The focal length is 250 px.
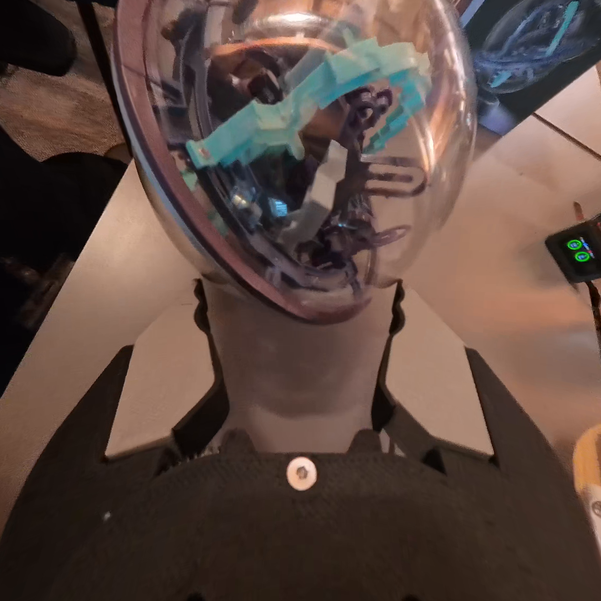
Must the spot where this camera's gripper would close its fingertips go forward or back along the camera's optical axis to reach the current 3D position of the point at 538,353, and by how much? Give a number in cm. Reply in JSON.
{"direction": "forward", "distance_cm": 14.6}

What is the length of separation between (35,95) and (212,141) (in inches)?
55.87

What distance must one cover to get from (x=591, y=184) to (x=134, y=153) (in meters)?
0.70

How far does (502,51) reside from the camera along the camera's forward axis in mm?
302

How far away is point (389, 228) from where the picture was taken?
107 millimetres

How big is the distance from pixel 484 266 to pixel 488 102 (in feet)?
0.80

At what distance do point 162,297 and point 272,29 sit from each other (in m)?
0.16

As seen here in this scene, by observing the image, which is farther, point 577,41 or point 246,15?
point 577,41

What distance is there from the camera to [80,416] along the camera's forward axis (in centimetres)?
6.4

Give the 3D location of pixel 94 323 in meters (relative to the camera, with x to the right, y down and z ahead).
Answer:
(-0.137, 0.015, 0.167)

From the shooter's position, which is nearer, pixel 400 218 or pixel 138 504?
pixel 138 504

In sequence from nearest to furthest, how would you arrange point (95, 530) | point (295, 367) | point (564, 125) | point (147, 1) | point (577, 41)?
point (95, 530) → point (147, 1) → point (295, 367) → point (577, 41) → point (564, 125)

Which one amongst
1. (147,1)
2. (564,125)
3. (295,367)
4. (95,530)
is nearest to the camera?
(95,530)

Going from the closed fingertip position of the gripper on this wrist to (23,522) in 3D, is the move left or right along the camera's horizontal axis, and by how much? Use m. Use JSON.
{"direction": "left", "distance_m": 0.050}

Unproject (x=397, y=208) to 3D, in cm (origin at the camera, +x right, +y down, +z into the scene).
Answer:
(4.0, -3.8, 10.5)

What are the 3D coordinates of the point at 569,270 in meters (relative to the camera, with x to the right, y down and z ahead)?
(0.368, -0.041, 0.345)

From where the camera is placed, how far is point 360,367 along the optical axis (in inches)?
8.70

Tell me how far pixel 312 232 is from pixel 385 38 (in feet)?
0.23

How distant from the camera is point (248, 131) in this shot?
0.261ft

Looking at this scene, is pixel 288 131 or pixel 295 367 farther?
pixel 295 367

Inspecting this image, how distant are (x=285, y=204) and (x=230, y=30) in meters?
0.06

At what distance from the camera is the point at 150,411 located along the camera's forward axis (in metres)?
0.07

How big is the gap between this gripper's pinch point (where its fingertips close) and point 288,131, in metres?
0.08

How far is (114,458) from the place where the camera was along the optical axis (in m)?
0.06

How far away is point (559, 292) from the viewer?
342 millimetres

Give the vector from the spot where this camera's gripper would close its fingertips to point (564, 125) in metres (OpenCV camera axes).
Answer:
(0.499, -0.316, 0.323)

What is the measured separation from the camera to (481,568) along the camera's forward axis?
39 millimetres
